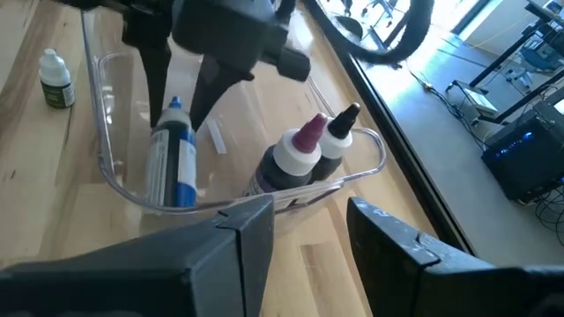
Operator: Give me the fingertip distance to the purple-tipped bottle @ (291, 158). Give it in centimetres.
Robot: 6.2 centimetres.
